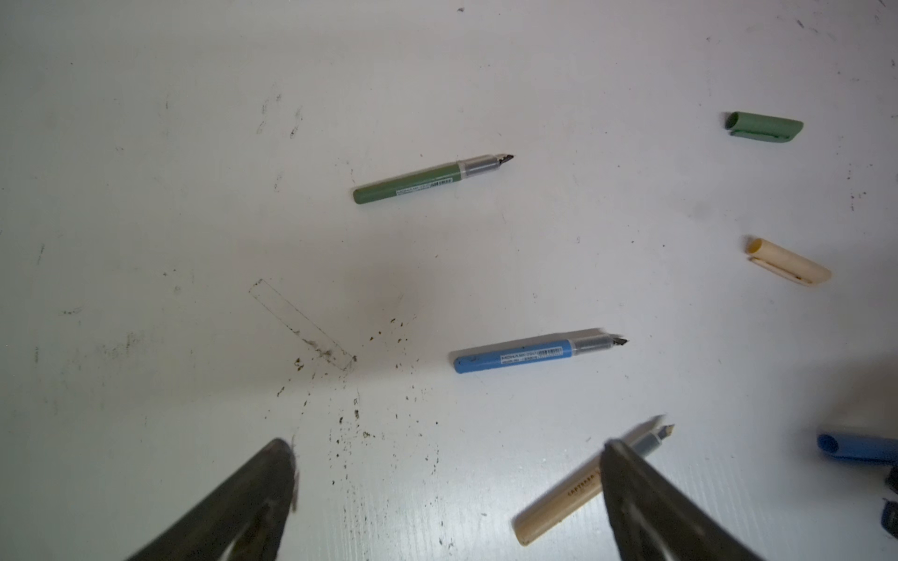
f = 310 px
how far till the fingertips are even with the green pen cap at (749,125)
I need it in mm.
217 millimeters
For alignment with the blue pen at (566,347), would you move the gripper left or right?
right
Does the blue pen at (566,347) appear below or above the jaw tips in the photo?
above
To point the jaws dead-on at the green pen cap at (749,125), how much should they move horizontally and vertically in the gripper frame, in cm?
25.0 centimeters right; 7.9 centimeters up
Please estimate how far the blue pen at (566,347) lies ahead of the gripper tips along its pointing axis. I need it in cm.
10.8 centimeters
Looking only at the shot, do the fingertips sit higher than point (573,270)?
no
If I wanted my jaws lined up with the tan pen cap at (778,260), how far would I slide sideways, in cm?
25.2 centimeters right
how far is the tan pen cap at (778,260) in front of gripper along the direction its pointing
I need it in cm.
15.3 centimeters
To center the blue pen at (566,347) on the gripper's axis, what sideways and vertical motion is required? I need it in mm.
82 millimeters right; 45 millimeters down
